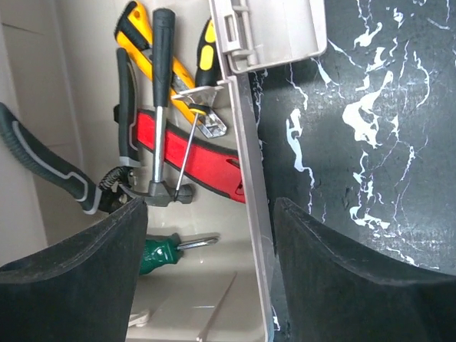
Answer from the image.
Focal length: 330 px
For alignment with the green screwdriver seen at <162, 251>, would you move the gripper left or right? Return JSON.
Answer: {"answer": "left"}
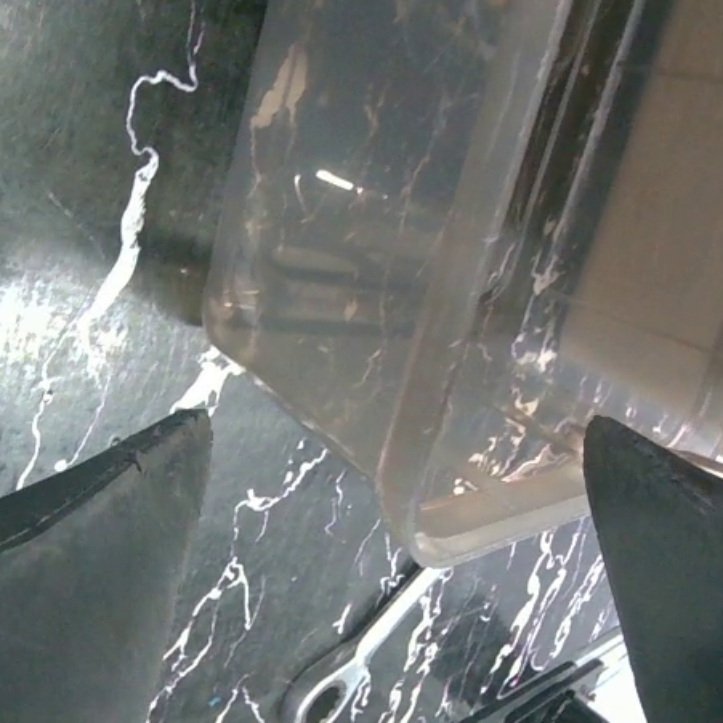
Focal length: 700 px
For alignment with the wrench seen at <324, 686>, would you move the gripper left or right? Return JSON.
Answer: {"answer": "left"}
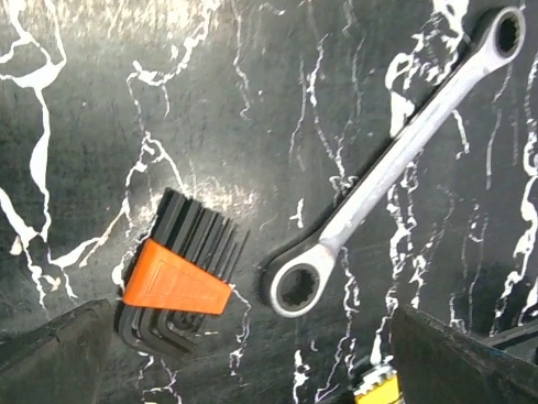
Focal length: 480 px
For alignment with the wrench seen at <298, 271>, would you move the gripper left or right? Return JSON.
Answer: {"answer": "right"}
